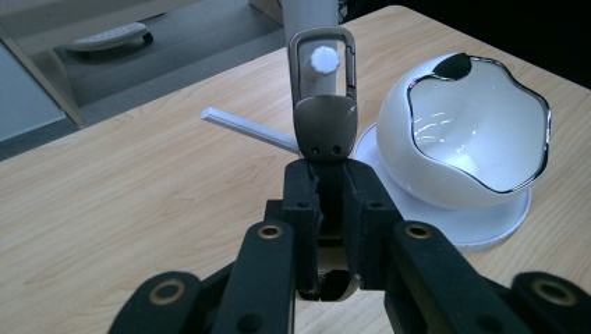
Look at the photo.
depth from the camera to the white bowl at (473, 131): 294 millimetres.
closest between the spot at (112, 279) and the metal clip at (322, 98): The metal clip at (322, 98).
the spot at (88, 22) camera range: 1113 millimetres.
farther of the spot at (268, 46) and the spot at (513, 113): The spot at (268, 46).
